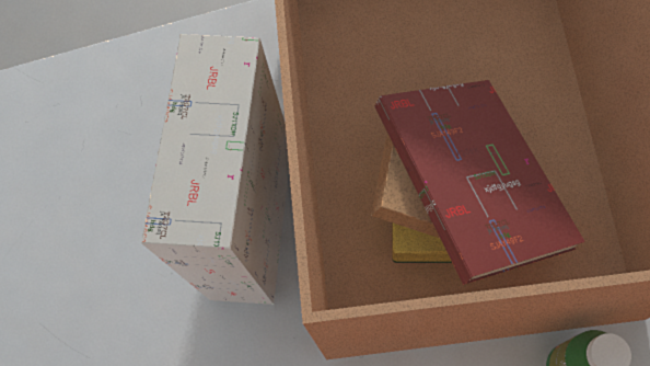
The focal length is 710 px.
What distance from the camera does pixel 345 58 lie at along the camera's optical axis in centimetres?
76.6

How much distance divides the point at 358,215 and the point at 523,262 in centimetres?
17.8

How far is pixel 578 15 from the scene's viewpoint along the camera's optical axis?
2.327 ft

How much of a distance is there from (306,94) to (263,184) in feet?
0.630

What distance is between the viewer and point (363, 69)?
760mm

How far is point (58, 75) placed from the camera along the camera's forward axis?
0.787 metres

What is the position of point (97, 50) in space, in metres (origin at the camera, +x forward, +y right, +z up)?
(0.794, -0.251, 0.146)

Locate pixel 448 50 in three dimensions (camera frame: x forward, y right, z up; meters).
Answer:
(0.761, 0.134, 0.143)

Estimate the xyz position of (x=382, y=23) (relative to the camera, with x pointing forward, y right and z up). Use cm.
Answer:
(77.8, 6.4, 17.6)

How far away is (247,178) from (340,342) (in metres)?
0.150

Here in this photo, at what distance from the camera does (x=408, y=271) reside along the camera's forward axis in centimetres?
68.3

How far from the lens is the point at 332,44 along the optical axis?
0.773 m

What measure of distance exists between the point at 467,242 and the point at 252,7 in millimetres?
390

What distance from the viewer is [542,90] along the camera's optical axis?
737 millimetres

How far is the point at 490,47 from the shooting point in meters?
0.759

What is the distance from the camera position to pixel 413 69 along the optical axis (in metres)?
0.756
